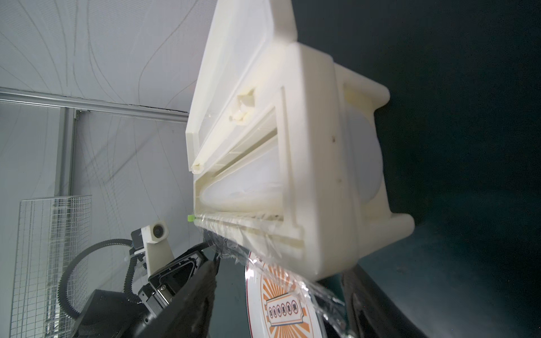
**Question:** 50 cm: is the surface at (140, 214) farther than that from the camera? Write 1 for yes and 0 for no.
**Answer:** 1

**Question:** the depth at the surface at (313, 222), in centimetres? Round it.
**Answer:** The distance from the camera to the surface at (313, 222) is 7 cm.

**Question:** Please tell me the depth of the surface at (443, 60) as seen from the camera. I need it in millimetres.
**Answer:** The camera sees the surface at (443, 60) at a depth of 97 mm.

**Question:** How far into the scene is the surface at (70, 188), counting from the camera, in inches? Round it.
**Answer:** From the lens, the surface at (70, 188) is about 23 in away.

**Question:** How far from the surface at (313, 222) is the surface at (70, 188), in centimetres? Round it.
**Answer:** The estimated distance from the surface at (313, 222) to the surface at (70, 188) is 81 cm.

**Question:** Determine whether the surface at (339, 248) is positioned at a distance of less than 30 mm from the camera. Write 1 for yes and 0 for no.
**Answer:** 0

